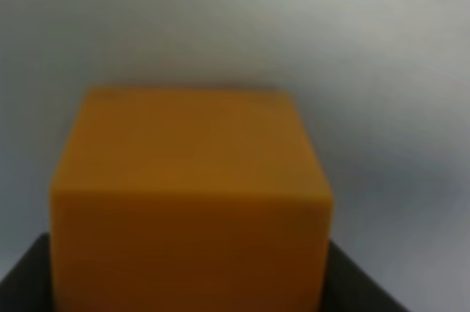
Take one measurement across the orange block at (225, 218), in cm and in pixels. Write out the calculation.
Physical span ~ 4.0 cm
Edge pixels: (51, 218), (330, 218)
Span in the image = 330 - 51 = 279 px
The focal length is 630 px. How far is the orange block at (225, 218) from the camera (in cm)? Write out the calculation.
Distance = focal length * physical span / span in the image = 630 * 4.0 / 279 = 9.0 cm
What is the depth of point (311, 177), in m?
0.094
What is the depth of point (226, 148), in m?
0.101
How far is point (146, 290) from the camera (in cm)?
9.4
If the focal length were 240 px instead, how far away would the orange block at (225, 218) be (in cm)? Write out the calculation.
Distance = focal length * physical span / span in the image = 240 * 4.0 / 279 = 3.4 cm
